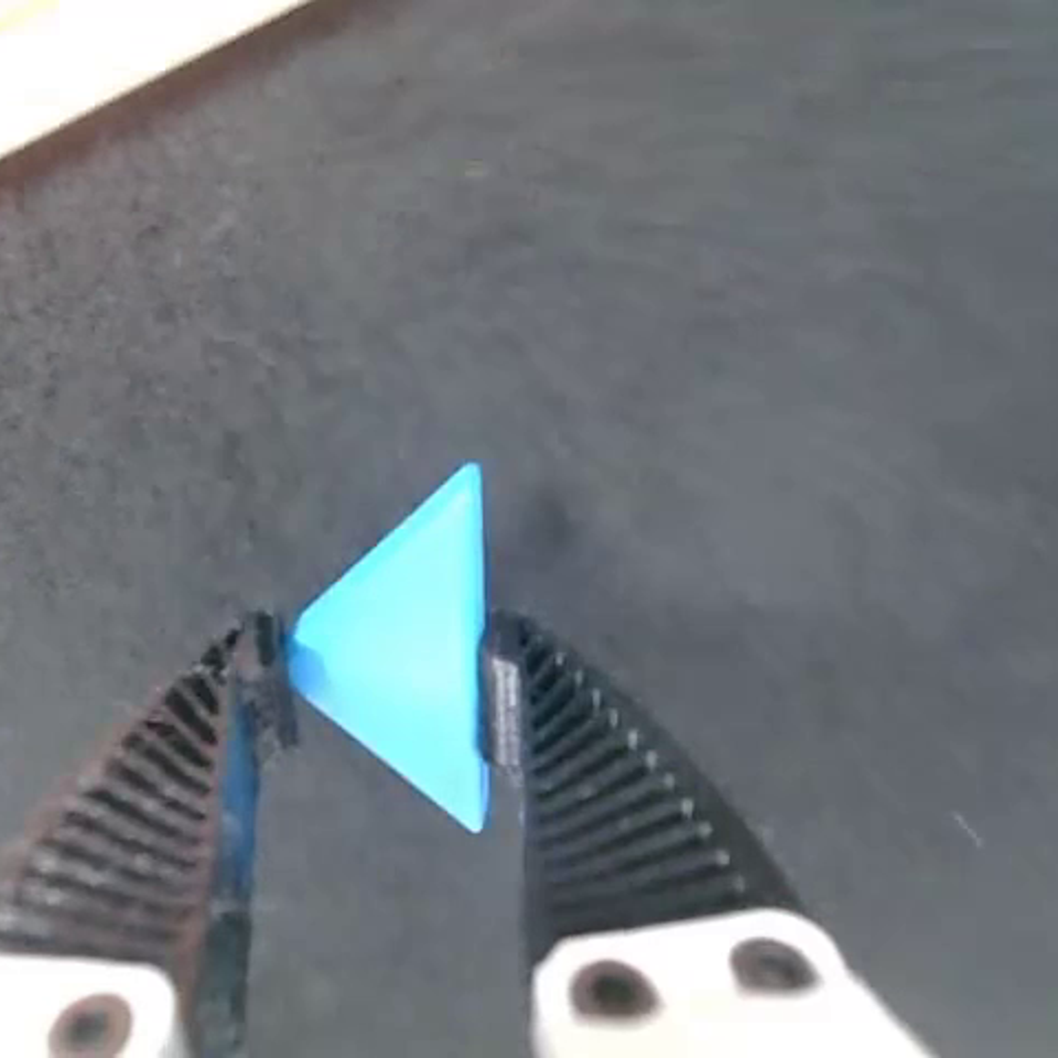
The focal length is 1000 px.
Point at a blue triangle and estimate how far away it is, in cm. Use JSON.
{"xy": [351, 644], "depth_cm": 12.8}
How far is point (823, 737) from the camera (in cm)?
15.6
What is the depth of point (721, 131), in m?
0.12
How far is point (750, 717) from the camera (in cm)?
15.5
